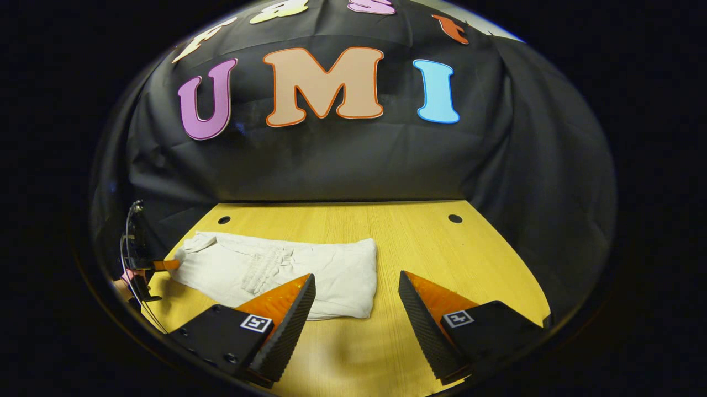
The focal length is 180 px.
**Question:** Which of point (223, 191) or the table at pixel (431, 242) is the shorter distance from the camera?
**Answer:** The table at pixel (431, 242) is closest.

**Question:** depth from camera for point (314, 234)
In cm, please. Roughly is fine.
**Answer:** Maybe 58 centimeters.

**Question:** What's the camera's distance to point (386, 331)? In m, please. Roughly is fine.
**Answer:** It's about 0.26 meters away.

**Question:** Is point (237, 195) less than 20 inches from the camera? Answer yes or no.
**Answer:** No

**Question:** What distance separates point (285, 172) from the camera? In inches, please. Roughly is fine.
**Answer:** Depth: 24 inches.

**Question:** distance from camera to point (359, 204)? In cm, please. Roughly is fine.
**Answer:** About 75 centimeters from the camera.

